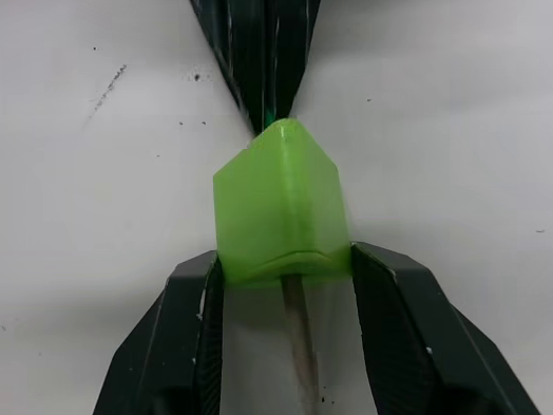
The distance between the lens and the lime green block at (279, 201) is 8.3 cm.
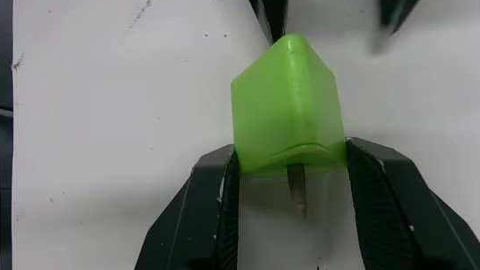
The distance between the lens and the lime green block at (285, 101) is 8.4 cm.
